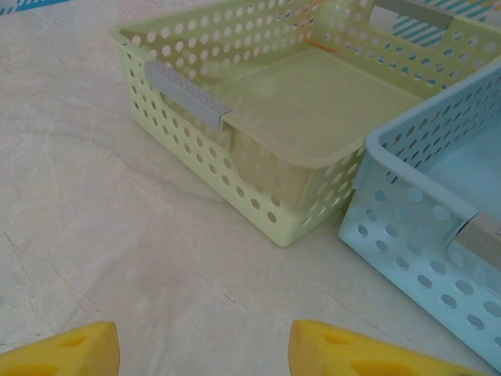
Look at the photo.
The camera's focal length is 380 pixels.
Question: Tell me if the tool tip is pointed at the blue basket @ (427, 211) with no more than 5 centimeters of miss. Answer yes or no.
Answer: No.

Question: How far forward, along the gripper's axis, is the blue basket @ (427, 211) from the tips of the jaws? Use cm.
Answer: 9.5 centimeters.

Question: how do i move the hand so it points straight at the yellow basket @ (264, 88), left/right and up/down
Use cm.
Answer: Right by 6.7 centimeters; up by 0.4 centimeters.

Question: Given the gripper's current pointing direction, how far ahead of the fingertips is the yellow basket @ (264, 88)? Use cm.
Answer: 33.7 centimeters.

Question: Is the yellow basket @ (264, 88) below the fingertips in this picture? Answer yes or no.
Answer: No.

